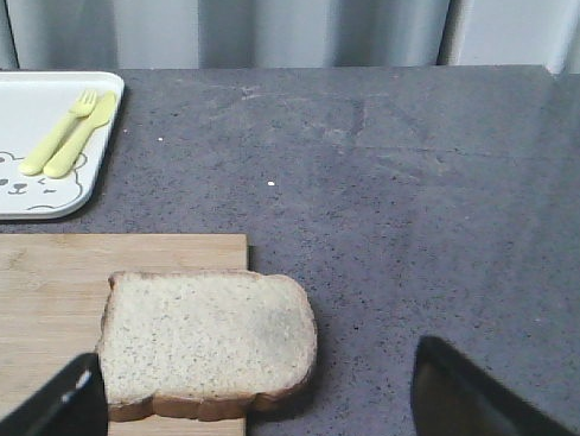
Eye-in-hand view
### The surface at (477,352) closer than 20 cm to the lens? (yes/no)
No

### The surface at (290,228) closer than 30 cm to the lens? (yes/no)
No

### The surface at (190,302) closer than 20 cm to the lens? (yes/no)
No

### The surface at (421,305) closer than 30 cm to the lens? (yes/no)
No

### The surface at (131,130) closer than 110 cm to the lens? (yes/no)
Yes

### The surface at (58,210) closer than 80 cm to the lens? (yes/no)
Yes

